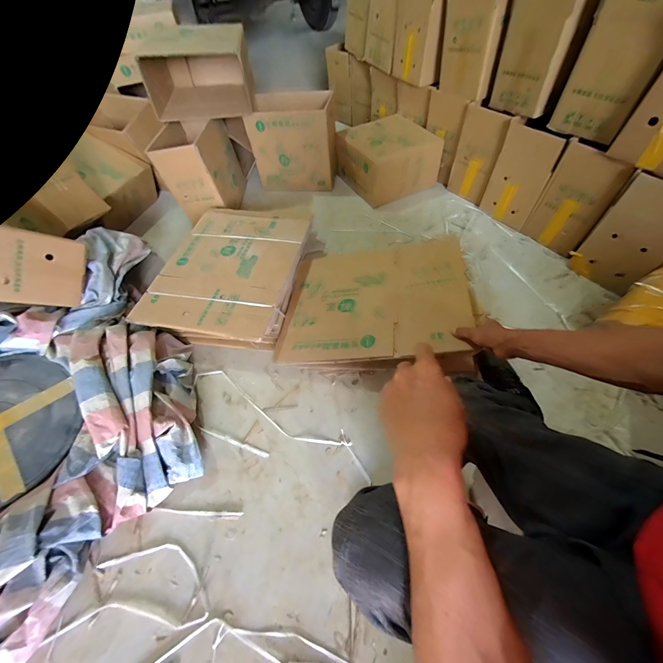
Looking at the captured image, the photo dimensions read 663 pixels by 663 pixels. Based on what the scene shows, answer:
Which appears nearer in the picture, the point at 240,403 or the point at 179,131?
the point at 240,403

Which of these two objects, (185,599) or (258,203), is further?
(258,203)

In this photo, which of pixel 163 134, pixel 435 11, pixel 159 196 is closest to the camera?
pixel 435 11

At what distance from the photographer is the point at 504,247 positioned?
1153 mm

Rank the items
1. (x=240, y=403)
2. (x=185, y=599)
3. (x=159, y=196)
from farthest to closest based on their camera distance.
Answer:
(x=159, y=196) → (x=240, y=403) → (x=185, y=599)

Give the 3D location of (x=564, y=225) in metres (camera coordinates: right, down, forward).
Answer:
(0.809, -0.367, 1.020)

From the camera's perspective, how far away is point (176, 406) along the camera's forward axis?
79.5 centimetres

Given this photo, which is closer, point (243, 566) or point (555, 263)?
point (243, 566)

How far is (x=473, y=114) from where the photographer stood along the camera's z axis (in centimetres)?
113.5

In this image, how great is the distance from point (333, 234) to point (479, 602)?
1232 mm

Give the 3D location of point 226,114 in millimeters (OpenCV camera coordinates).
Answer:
(-441, -914, 1236)

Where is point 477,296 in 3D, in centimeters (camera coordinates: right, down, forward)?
(51.6, -12.6, 104.2)

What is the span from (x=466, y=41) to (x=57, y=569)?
1.884m

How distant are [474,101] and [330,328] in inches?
42.97

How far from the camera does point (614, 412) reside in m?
0.756

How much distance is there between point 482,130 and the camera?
1.164m

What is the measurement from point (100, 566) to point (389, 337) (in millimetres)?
854

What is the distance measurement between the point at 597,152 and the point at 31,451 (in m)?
1.715

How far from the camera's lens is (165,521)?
695mm

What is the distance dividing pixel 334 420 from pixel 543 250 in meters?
1.031

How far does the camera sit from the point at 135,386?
0.745m

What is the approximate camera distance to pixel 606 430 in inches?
29.39

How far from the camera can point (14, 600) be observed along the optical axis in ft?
1.837
